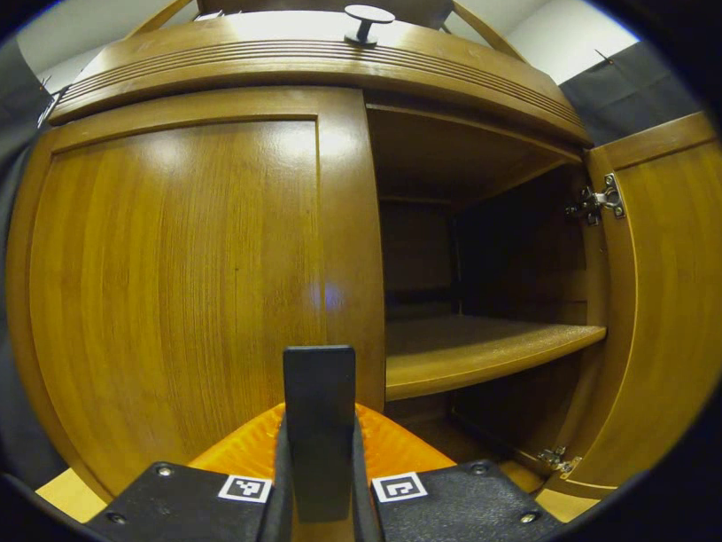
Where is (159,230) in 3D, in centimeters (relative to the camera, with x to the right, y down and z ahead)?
(-11.2, -2.6, 12.9)

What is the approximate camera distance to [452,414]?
0.535 metres

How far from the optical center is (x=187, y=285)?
0.132 m

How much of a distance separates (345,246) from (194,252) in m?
0.084

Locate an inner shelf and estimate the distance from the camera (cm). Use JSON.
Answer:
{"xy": [484, 346], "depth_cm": 24.9}

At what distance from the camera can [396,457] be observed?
3.23 inches

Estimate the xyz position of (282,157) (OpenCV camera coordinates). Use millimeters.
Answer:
(-45, -76, 150)

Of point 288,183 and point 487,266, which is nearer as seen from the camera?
point 288,183

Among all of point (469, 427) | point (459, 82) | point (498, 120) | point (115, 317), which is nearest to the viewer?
point (115, 317)

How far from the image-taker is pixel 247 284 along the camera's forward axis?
0.141m

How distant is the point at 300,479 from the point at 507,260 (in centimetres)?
42.5

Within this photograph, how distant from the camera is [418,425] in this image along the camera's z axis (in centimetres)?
52.2

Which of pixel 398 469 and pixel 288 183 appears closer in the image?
pixel 398 469

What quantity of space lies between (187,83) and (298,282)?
0.181 meters

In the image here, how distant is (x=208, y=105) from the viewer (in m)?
0.136

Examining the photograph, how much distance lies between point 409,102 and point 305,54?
0.090m

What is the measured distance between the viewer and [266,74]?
0.467ft

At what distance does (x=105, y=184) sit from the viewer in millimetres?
118
